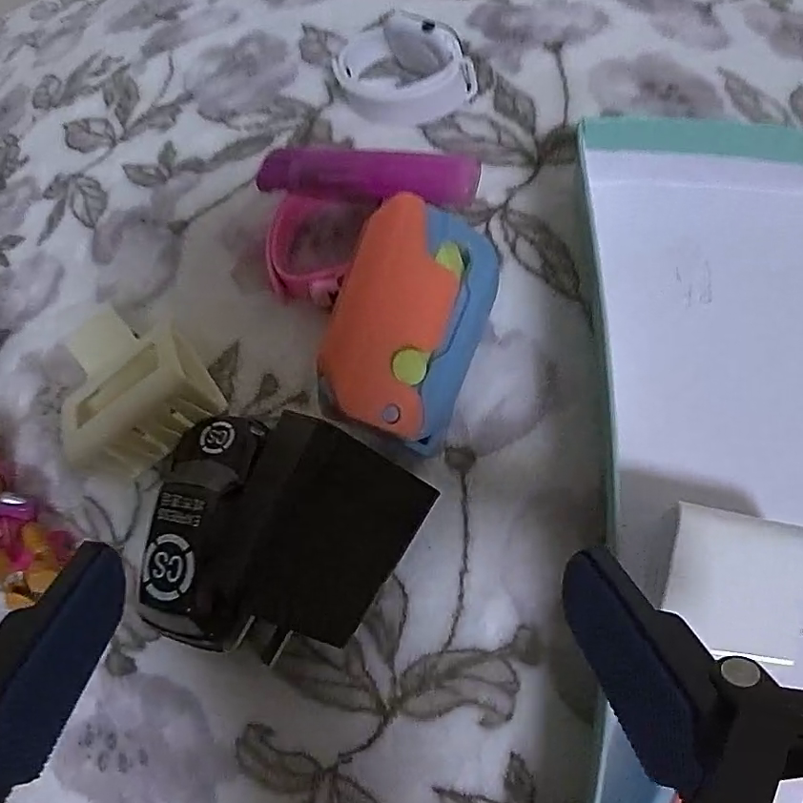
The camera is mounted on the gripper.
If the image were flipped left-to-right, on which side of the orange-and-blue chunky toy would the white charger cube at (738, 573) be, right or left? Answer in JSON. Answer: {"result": "left"}
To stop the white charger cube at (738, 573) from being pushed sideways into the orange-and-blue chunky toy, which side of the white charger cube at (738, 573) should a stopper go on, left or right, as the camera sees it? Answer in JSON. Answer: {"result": "left"}
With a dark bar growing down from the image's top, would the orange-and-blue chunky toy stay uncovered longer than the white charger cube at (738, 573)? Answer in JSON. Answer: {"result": "no"}
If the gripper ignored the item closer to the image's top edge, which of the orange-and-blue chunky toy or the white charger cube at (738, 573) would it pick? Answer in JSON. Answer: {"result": "the white charger cube"}
